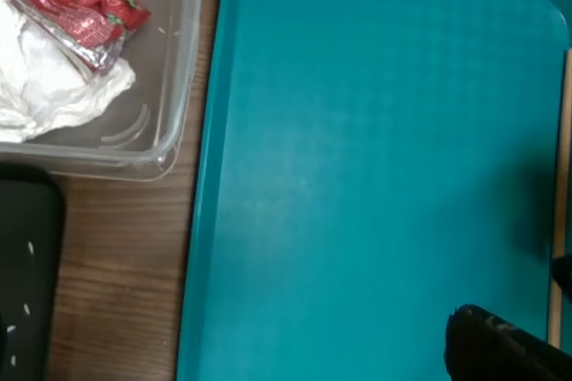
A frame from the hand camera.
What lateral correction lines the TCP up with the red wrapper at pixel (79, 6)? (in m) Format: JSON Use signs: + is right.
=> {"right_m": -0.091}
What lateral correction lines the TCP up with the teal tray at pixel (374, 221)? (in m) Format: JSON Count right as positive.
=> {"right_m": 0.107}
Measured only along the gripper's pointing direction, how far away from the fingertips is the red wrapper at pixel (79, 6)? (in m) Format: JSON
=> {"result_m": 0.227}
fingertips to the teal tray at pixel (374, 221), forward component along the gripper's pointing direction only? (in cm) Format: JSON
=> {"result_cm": 21.3}
